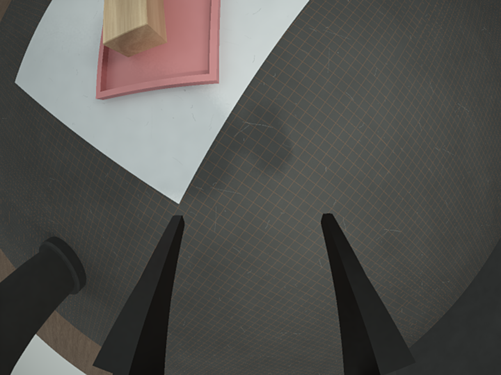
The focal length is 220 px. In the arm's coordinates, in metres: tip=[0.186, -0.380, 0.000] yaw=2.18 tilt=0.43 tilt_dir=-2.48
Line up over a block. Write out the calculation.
Block: at (134, 25)
Where the gripper would land: (253, 191)
Offset right in the image ≈ -0.089 m
Offset up in the image ≈ 0.143 m
Image right, in the arm's axes = (cos(yaw), sin(yaw)) = (cos(2.18), sin(2.18)) = (-0.572, 0.820)
Image up, in the arm's axes = (-sin(yaw), cos(yaw)) = (-0.820, -0.572)
Move = offset right × image right + offset up × image up = -0.089 × (-0.572, 0.820) + 0.143 × (-0.820, -0.572) = (-0.066, -0.155) m
Goal = tip + move = (0.186, -0.380) + (-0.066, -0.155) = (0.120, -0.535) m
Length of the move = √((-0.066)² + (-0.155)²) = 0.168 m
Lined up before the move (within 0.02 m)? 0.168 ≥ 0.02, so no
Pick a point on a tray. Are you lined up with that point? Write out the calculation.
Tray: at (168, 56)
Where the gripper would land: (253, 191)
Offset right in the image ≈ -0.076 m
Offset up in the image ≈ 0.127 m
Image right, in the arm's axes = (cos(yaw), sin(yaw)) = (cos(2.18), sin(2.18)) = (-0.572, 0.820)
Image up, in the arm's axes = (-sin(yaw), cos(yaw)) = (-0.820, -0.572)
Move = offset right × image right + offset up × image up = -0.076 × (-0.572, 0.820) + 0.127 × (-0.820, -0.572) = (-0.061, -0.135) m
Goal = tip + move = (0.186, -0.380) + (-0.061, -0.135) = (0.125, -0.515) m
Length of the move = √((-0.061)² + (-0.135)²) = 0.148 m
Lined up (within 0.02 m)? 0.148 ≥ 0.02, so no
